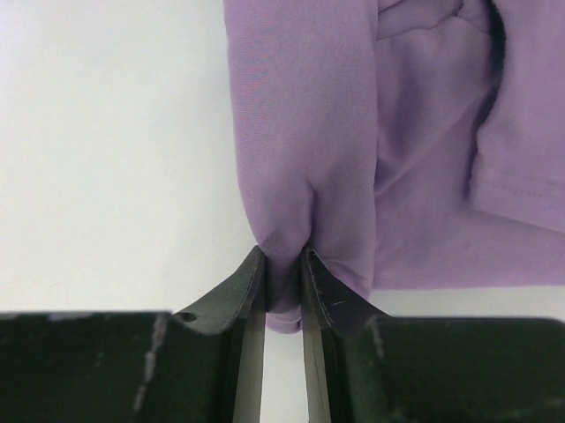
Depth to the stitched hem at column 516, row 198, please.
14.8 centimetres
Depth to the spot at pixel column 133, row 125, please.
17.4 centimetres
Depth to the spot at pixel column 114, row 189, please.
18.1 centimetres
